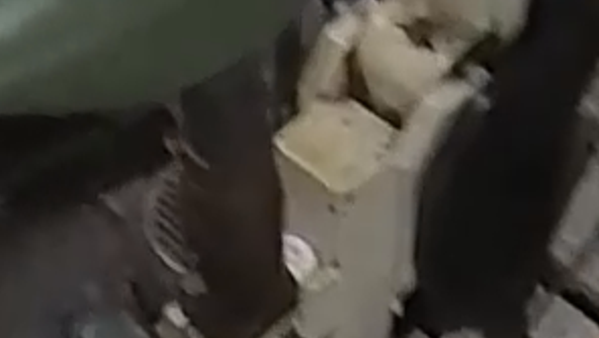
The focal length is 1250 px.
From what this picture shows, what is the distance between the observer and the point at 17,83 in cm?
53.3

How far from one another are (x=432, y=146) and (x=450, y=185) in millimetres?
69

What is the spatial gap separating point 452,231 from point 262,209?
20.2 centimetres

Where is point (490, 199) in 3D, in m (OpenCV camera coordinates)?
(0.122, 0.019, 0.832)

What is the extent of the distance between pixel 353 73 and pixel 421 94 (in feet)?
0.18

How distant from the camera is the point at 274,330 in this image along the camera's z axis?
2.651 feet

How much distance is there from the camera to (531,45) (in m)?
0.77

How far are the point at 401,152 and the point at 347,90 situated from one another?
0.07 meters

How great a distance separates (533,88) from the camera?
2.515ft

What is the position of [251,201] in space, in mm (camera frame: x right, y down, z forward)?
(-26, 18, 692)

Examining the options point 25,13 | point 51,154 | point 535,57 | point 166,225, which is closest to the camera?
point 25,13

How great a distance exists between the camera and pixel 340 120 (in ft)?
2.60

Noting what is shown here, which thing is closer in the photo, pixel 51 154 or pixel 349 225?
pixel 349 225

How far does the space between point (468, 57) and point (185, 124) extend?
19.3 centimetres

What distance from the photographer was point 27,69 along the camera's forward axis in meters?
0.53

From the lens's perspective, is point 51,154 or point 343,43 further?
point 51,154

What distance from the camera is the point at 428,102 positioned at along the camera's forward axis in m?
0.76

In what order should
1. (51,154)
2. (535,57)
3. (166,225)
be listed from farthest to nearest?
(51,154) > (166,225) > (535,57)

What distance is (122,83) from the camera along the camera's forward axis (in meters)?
0.56

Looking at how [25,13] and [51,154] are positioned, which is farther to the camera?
[51,154]

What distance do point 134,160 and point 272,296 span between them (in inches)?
32.67

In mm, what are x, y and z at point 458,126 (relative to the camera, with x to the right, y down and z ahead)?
(96, -26, 784)

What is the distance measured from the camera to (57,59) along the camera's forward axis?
0.53 metres
